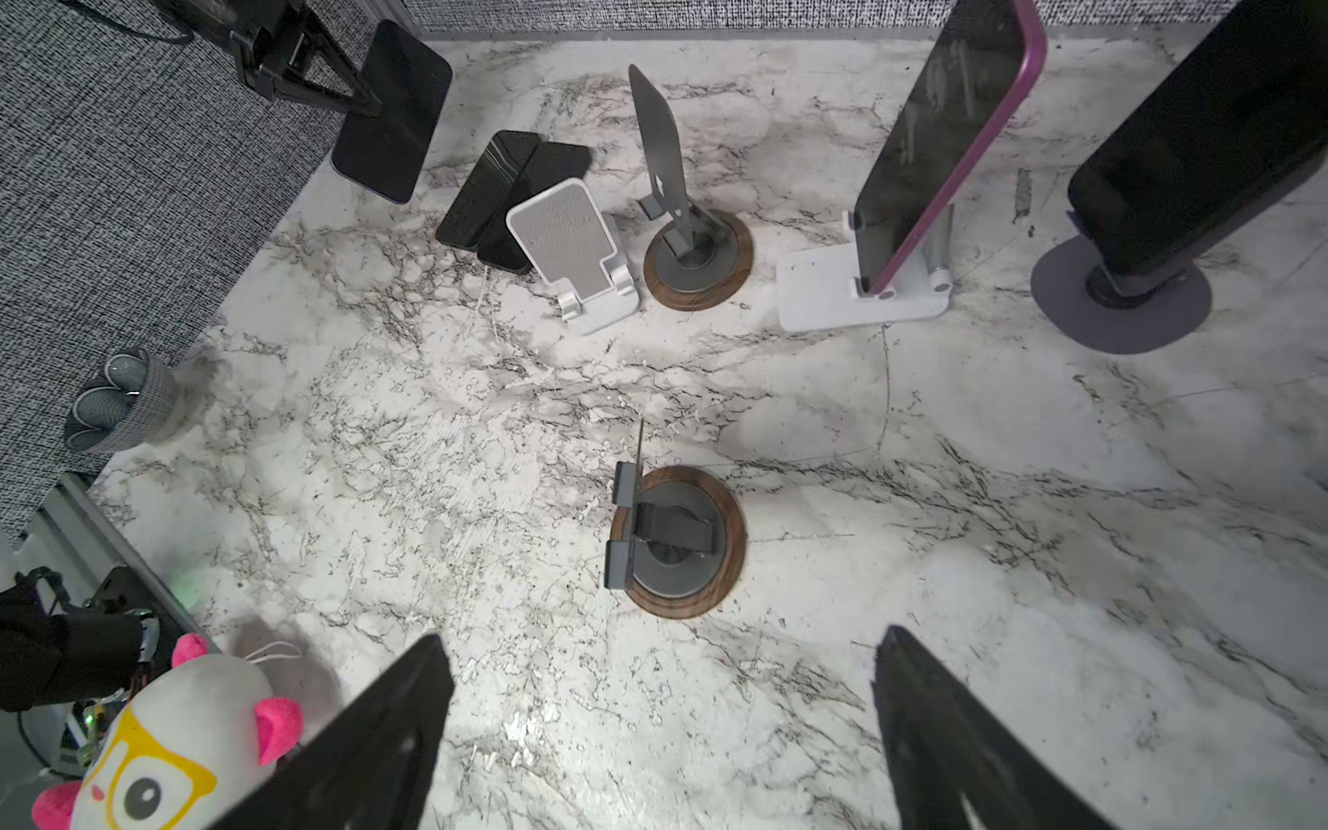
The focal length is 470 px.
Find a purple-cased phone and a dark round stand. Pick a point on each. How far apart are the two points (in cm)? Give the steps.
Purple-cased phone: at (979, 73), depth ≈ 19.4 cm
Dark round stand: at (689, 286), depth ≈ 37.9 cm
Offset across the image ≈ 11.2 cm
Depth offset = 37.9 - 19.4 = 18.5 cm
Distance = √(offset across the image² + depth offset²) = √(11.2² + 18.5²) = 21.6 cm
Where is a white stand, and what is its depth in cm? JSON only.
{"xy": [823, 301], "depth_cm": 34.0}
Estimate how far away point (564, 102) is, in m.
0.536
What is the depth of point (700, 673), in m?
0.286
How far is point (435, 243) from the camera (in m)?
0.514
